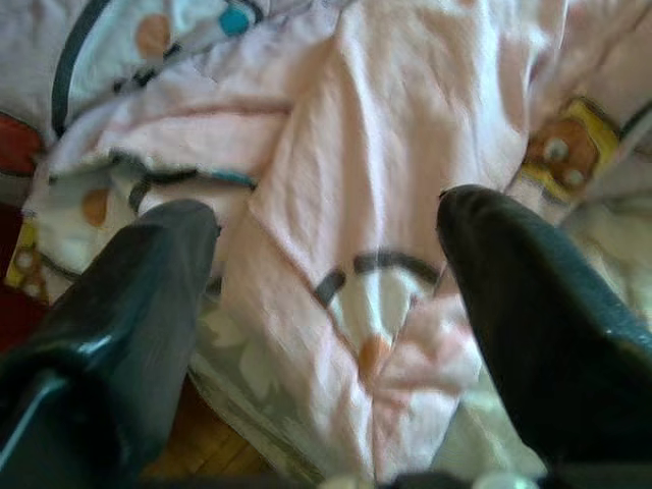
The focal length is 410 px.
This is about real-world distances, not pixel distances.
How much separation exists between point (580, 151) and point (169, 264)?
0.247 metres

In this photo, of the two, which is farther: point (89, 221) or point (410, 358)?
point (89, 221)

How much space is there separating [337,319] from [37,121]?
10.47 inches

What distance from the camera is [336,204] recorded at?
0.212m

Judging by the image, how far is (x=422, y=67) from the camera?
0.744 ft

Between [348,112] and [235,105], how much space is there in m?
0.083

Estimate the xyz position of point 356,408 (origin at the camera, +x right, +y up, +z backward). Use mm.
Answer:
(17, -82, -197)

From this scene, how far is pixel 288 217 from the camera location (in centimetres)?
21.2

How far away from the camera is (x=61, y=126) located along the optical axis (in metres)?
0.301

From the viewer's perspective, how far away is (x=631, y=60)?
219 mm

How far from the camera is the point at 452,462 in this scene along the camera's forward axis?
8.02 inches

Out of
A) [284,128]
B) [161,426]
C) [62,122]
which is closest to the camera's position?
[161,426]

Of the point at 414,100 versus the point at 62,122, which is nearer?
the point at 414,100

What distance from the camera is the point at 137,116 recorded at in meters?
0.303

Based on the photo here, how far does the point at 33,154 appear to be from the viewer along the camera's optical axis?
0.316 m

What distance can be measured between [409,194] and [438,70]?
73mm

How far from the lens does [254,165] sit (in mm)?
239

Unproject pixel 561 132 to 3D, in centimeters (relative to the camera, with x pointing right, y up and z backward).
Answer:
(14.0, 6.2, -23.5)

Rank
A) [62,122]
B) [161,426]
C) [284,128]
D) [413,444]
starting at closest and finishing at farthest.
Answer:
[161,426]
[413,444]
[284,128]
[62,122]

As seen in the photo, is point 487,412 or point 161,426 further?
point 487,412

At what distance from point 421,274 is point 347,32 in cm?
14.9

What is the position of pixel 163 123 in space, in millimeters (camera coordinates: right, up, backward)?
(-101, 74, -259)

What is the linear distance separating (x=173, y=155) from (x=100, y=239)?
72 millimetres
